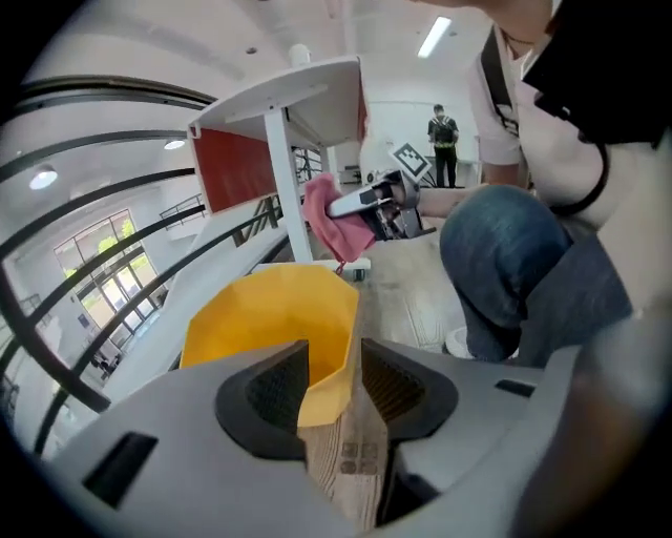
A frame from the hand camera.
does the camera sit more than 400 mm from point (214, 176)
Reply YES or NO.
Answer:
YES.
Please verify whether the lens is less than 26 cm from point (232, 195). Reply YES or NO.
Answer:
NO.
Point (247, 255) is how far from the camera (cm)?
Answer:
84.9 cm or so.
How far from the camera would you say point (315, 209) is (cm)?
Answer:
Depth: 21.6 cm.
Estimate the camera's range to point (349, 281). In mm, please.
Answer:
Around 685 mm.
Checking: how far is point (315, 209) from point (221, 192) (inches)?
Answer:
24.3 in or so.
